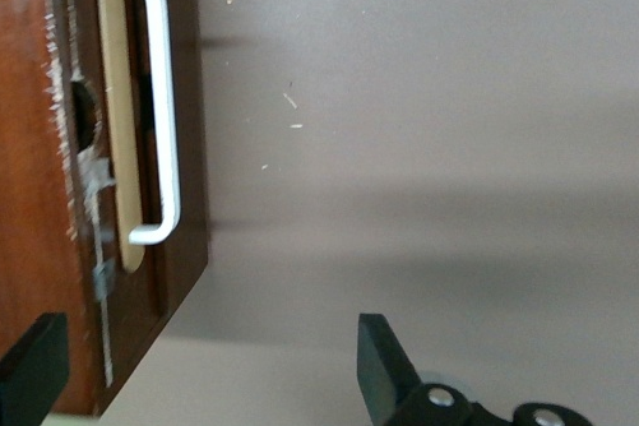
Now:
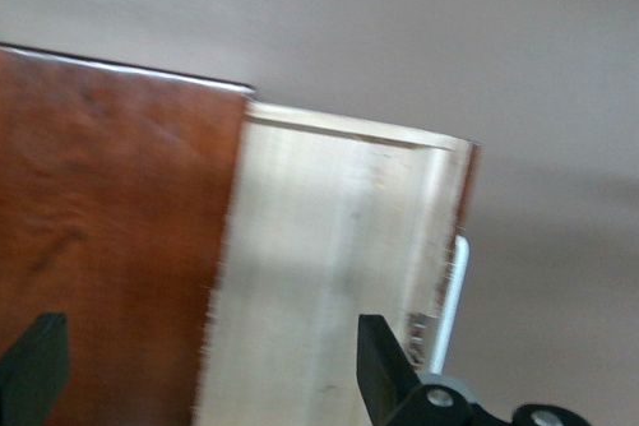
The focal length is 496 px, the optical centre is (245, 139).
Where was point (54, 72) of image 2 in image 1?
out of view
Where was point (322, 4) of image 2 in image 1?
out of view
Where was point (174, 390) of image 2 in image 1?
[41, 209]
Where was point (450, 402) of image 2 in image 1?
on the gripper
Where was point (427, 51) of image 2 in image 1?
out of view
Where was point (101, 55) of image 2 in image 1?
out of view
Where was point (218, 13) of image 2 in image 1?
out of view
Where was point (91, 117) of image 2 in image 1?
out of view
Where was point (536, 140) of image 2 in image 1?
out of view
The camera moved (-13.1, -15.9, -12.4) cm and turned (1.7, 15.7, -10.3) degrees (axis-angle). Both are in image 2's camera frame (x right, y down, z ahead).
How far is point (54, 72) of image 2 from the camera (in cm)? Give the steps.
Same point in image 1: out of view, so can't triangulate
Estimated depth: about 31.5 cm
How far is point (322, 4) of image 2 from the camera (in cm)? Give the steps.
Same point in image 1: out of view, so can't triangulate
Estimated depth: about 52.0 cm
